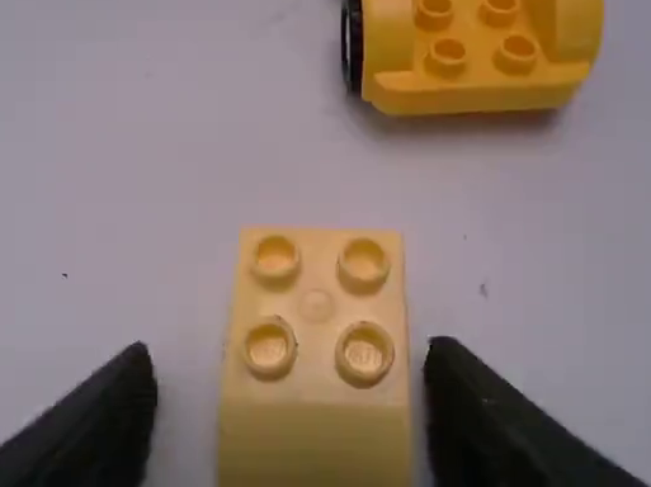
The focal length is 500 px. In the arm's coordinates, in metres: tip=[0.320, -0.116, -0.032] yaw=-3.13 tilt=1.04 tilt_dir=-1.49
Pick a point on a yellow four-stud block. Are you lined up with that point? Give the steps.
Yellow four-stud block: pixel (317, 422)
Spot straight below the gripper: (292, 367)
Offset right in the image: about 0.005 m
Offset up in the image: about -0.011 m
Image right, in the arm's axes = (cos(yaw), sin(yaw)) = (cos(-3.13), sin(-3.13)) = (-1.000, -0.012)
Image up, in the arm's axes = (-sin(yaw), cos(yaw)) = (0.012, -1.000)
Move = offset right * image right + offset up * image up = 0.005 * (-1.000, -0.012) + (-0.011) * (0.012, -1.000) = (-0.005, 0.011) m
Goal = tip + move = (0.320, -0.116) + (-0.005, 0.011) = (0.315, -0.105) m
Length of the move = sqrt((-0.005)^2 + 0.011^2) = 0.012 m
Lined up (within 0.02 m)? 0.012 < 0.02, so yes
